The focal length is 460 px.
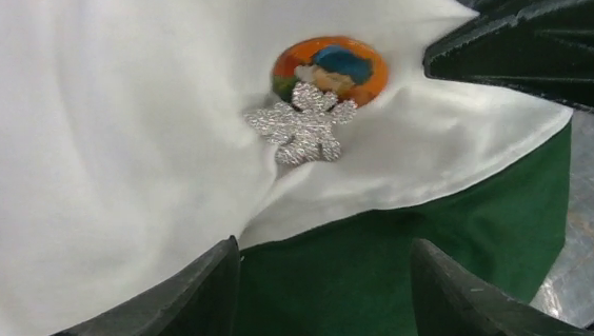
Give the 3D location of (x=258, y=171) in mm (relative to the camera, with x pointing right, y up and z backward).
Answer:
(-15, -1, -180)

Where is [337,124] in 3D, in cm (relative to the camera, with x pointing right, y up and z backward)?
(1.7, 1.7, -18.4)

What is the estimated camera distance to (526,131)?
7.74 inches

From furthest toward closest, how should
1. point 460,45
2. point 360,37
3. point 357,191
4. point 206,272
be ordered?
point 357,191 → point 360,37 → point 460,45 → point 206,272

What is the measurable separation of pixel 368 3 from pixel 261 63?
0.044m

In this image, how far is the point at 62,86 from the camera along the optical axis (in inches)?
6.42

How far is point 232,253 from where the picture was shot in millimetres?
136

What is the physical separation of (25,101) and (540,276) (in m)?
0.241

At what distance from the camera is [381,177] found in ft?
0.619

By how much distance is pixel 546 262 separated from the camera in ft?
0.741

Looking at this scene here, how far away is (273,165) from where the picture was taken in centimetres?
18.2

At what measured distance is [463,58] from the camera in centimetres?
14.8

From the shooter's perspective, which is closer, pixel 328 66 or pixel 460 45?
pixel 460 45

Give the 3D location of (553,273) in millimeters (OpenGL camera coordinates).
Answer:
(146, -60, -244)

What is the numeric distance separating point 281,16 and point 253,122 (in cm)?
4.0

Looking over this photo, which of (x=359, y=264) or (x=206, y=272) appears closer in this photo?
(x=206, y=272)

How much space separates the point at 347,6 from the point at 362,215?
0.084 meters

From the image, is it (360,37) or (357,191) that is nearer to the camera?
(360,37)

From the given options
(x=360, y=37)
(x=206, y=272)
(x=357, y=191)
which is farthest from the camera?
(x=357, y=191)

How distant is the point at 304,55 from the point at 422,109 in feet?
0.174

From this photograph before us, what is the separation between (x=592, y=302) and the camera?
253 mm

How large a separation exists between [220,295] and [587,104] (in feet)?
0.427

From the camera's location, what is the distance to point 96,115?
16.3cm
